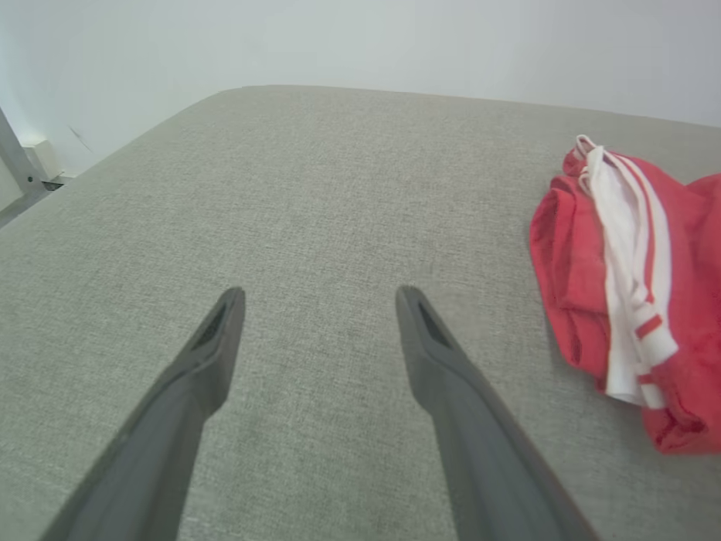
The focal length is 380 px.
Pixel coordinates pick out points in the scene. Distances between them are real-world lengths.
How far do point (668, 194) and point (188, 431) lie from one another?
259 mm

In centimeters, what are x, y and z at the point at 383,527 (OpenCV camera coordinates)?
(0.9, 9.9, 13.9)

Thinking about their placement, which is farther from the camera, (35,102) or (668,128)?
(35,102)

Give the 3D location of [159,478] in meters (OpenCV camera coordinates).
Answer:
(-0.034, 0.035, 0.057)

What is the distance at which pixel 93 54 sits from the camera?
64.3 cm

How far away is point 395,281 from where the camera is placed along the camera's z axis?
207 mm

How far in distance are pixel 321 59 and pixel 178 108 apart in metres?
0.293

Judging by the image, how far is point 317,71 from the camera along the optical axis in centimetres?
61.8

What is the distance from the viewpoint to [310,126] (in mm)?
352

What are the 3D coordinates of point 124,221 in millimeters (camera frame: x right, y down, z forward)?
(-164, -35, 243)

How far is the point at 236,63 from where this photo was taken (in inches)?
24.62

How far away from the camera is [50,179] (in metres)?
0.771

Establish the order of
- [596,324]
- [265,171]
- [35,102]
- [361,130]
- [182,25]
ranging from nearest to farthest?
1. [596,324]
2. [265,171]
3. [361,130]
4. [182,25]
5. [35,102]

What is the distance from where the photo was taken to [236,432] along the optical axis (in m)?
0.157

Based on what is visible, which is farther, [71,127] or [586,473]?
[71,127]

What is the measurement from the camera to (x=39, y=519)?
0.455 feet

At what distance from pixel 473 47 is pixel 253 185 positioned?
18.19 inches

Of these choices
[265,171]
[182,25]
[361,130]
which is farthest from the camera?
[182,25]

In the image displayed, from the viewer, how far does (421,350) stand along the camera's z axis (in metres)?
0.085

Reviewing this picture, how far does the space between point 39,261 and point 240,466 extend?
7.66 inches

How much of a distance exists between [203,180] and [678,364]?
289 mm

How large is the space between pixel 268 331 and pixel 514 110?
33.9 cm
